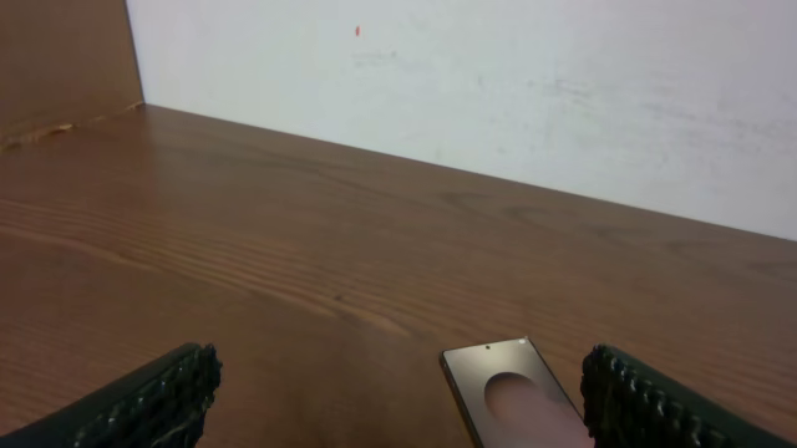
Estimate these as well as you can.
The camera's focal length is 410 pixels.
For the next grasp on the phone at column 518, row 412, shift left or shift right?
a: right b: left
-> a
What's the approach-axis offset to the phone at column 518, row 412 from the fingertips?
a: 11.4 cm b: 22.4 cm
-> a
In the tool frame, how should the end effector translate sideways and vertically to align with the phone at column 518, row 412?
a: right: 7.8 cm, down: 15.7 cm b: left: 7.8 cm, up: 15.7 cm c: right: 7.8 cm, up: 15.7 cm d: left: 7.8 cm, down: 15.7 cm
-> a
